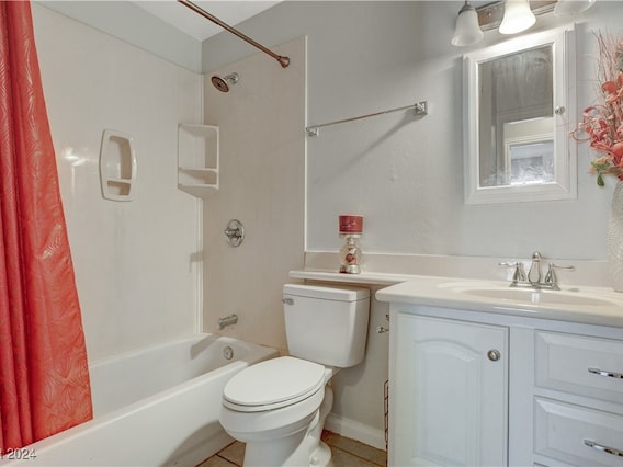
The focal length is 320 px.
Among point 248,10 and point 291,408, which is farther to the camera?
point 248,10

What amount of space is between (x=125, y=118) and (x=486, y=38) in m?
1.96

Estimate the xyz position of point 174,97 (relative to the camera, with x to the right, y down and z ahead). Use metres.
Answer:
(-0.92, -0.93, 2.23)

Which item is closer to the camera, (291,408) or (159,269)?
(291,408)

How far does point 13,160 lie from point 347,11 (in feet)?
5.41

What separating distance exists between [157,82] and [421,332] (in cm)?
217

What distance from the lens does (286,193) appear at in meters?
1.93

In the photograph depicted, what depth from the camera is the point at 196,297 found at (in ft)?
7.69

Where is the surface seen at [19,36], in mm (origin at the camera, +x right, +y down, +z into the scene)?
(-1106, -747, 1269)

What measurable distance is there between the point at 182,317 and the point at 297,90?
1673 mm

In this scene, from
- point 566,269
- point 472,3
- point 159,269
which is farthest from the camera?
point 159,269

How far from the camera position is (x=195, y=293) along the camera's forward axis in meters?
2.34

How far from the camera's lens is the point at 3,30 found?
1.26 m

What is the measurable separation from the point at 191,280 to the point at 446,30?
2.12m

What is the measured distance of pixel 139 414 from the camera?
4.22ft

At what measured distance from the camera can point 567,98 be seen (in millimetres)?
1168

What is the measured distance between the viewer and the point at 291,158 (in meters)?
1.91

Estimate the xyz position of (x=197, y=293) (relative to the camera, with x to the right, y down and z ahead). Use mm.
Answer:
(-811, 430, 2347)

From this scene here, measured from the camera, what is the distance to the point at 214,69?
231cm

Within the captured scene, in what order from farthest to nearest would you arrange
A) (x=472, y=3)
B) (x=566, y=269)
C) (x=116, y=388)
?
(x=116, y=388) > (x=472, y=3) > (x=566, y=269)

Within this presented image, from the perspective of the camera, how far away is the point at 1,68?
123 cm

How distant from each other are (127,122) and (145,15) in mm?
697

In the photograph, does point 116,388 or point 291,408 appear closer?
point 291,408
